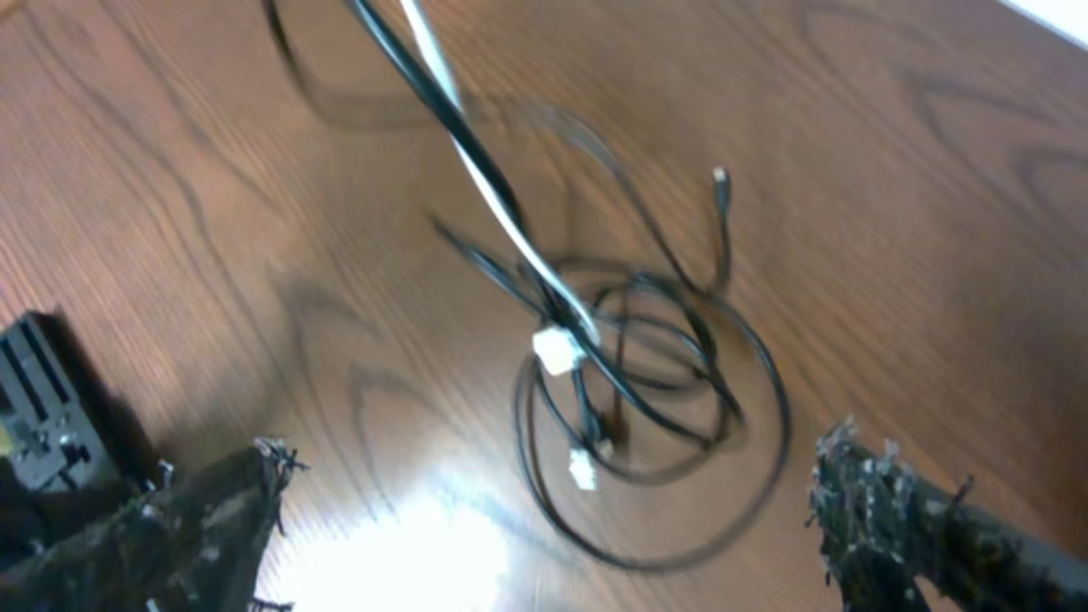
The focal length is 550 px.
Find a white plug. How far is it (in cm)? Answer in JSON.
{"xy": [558, 354], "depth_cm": 39.2}
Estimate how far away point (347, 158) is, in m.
0.473
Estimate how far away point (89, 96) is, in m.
0.540
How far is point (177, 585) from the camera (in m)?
0.072
